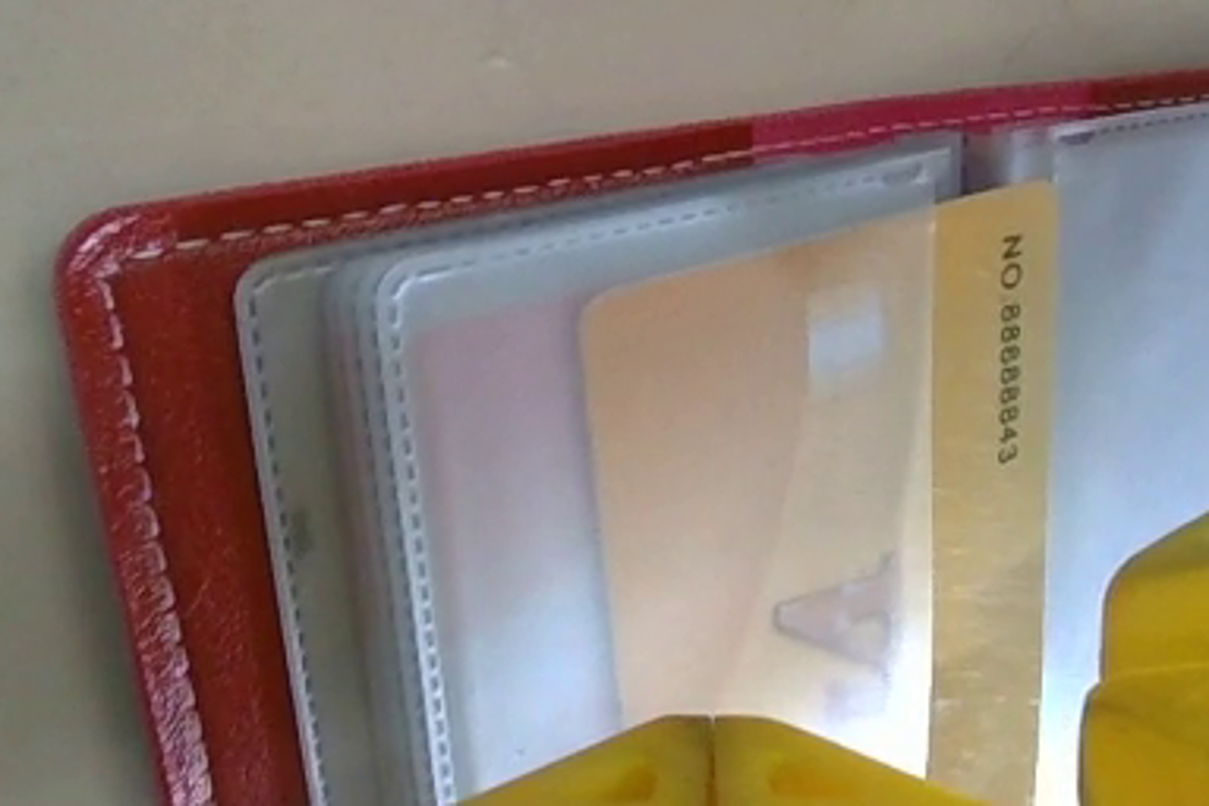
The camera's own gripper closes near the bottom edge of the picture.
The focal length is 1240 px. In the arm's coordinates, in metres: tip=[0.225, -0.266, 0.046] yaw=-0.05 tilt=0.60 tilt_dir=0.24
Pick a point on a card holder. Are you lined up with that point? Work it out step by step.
Card holder: pixel (140, 480)
Spot straight below the gripper: (609, 683)
Gap right in the picture: about -0.033 m
Gap up in the picture: about 0.025 m
Picture right, in the arm's axes = (cos(yaw), sin(yaw)) = (cos(-0.05), sin(-0.05)) = (0.999, -0.050)
Picture up, in the arm's axes = (-sin(yaw), cos(yaw)) = (0.050, 0.999)
Move = gap right * picture right + gap up * picture up = -0.033 * (0.999, -0.050) + 0.025 * (0.050, 0.999) = (-0.032, 0.027) m
Target = tip + move = (0.225, -0.266) + (-0.032, 0.027) = (0.193, -0.239) m
Distance to move = sqrt((-0.032)^2 + 0.027^2) = 0.042 m
Lined up (within 0.02 m)? 0.042 >= 0.02, so no
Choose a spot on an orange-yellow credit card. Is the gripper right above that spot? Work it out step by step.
Orange-yellow credit card: pixel (769, 464)
Spot straight below the gripper: (609, 683)
Gap right in the picture: about 0.016 m
Gap up in the picture: about 0.016 m
Picture right, in the arm's axes = (cos(yaw), sin(yaw)) = (cos(-0.05), sin(-0.05)) = (0.999, -0.050)
Picture up, in the arm's axes = (-sin(yaw), cos(yaw)) = (0.050, 0.999)
Move = gap right * picture right + gap up * picture up = 0.016 * (0.999, -0.050) + 0.016 * (0.050, 0.999) = (0.017, 0.015) m
Target = tip + move = (0.225, -0.266) + (0.017, 0.015) = (0.242, -0.251) m
Distance to move = sqrt(0.017^2 + 0.015^2) = 0.023 m
Lined up (within 0.02 m)? 0.023 >= 0.02, so no
